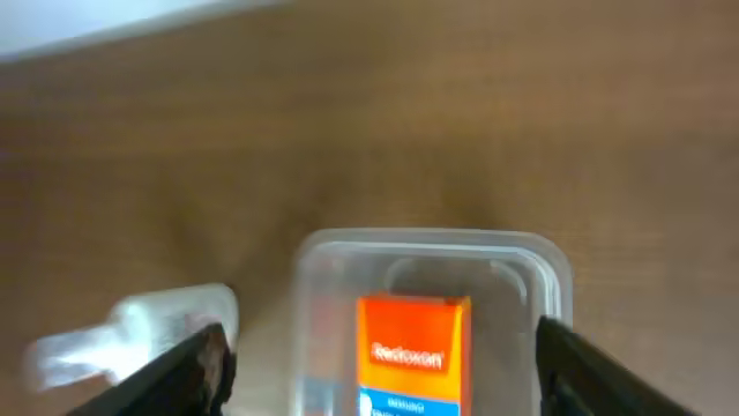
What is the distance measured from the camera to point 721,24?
0.221 metres

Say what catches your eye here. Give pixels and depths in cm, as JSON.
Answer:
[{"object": "white squeeze bottle", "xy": [127, 329], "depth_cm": 25.8}, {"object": "orange box", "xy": [412, 346], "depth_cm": 19.1}]

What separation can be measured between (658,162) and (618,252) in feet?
0.196

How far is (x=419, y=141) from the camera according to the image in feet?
0.948

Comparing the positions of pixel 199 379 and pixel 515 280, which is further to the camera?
pixel 515 280

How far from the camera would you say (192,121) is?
384mm

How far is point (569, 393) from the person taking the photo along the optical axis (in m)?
0.075

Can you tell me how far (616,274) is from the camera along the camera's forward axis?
9.04 inches

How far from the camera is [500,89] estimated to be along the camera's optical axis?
0.878 feet

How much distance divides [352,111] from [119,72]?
0.315m

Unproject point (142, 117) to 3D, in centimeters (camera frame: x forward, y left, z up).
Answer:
(41.5, 24.9, 10.0)

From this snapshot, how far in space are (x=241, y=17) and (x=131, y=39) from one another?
0.540ft

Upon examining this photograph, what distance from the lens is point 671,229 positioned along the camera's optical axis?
0.221 meters

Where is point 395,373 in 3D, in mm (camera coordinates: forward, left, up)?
(194, -15, -87)

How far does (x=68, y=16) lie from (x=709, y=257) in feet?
2.099

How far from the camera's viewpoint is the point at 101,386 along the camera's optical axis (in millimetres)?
401

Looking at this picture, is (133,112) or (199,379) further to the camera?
(133,112)

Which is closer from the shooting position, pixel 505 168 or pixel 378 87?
pixel 505 168
